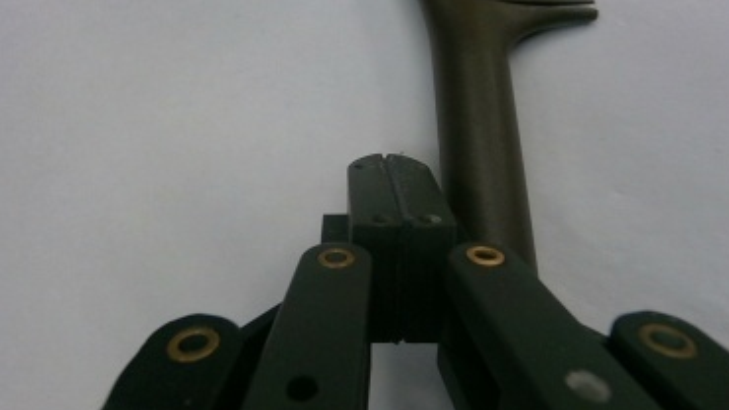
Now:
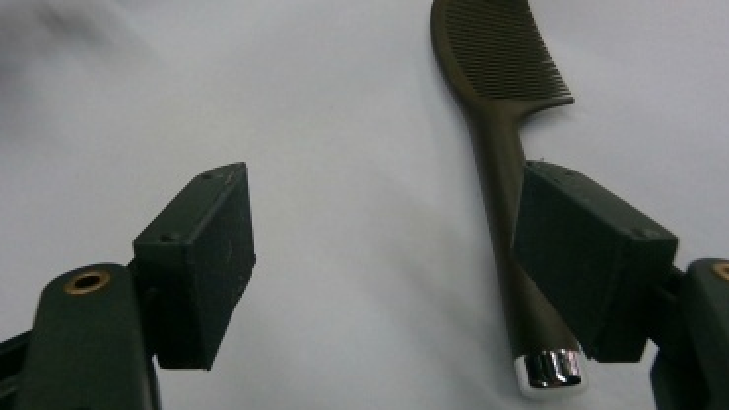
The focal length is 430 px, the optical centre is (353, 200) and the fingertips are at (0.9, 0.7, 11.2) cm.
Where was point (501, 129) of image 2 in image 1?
[479, 53]
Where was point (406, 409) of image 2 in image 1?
out of view
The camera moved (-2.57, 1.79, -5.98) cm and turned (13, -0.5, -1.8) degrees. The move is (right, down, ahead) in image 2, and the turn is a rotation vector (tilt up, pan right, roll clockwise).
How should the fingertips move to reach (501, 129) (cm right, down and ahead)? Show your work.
Match in image 1: (479, 53)
Lens distortion: small
With the camera's turn undone = (479, 53) rotated by (-13, 0.5, 1.8) degrees = (480, 159)
Parallax in y = 159 - 129 = 30 px
Pixels from centre = 159 - 200 = -41 px
Depth = (focal length * move down - pixels from centre * move ahead) / parallax = (430 * 1.79 - (-41) * (-5.98)) / 30 = (769.7 - 245.18) / 30 = 524.52 / 30 = 17.5 cm
Right of the camera = (x - centre x) * depth / focal length = (501 - 353) * 17.5 / 430 = 6.0 cm
Down from the camera = (y - centre y) * depth / focal length = (129 - 200) * 17.5 / 430 = -2.9 cm
From the fingertips = (right, down, depth) - fingertips = (6.0, -2.9, 17.5) - (0.9, 0.7, 11.2) = (5.1, -3.6, 6.3) cm
If I closed now, would that point be between the fingertips? no
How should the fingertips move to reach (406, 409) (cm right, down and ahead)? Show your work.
Match in image 1: out of view, so can't triangulate
Estimated depth: about 13.8 cm
Right of the camera = (x - centre x) * depth / focal length = (406 - 353) * 13.8 / 430 = 1.7 cm
Down from the camera = (y - centre y) * depth / focal length = (409 - 200) * 13.8 / 430 = 6.7 cm
From the fingertips = (right, down, depth) - fingertips = (1.7, 6.7, 13.8) - (0.9, 0.7, 11.2) = (0.8, 6.0, 2.6) cm
If I closed now, would that point be between the fingertips? no
